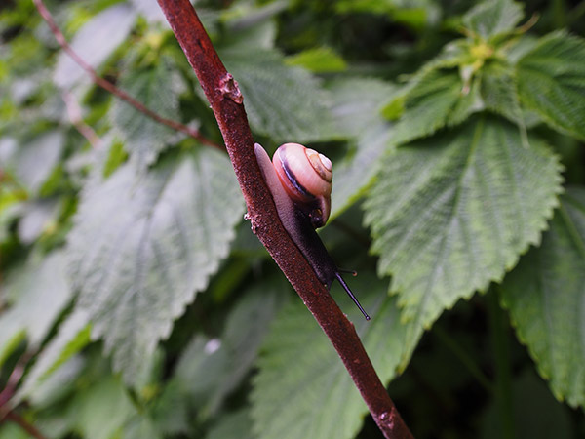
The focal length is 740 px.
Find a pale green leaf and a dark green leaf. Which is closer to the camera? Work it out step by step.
Pale green leaf: at (151, 248), depth ≈ 20.6 cm
Dark green leaf: at (459, 213), depth ≈ 18.4 cm
Depths: 18.4 < 20.6
Closer to the camera: dark green leaf
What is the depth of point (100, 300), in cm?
20.2
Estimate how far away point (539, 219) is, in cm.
17.6
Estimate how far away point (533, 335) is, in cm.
17.6
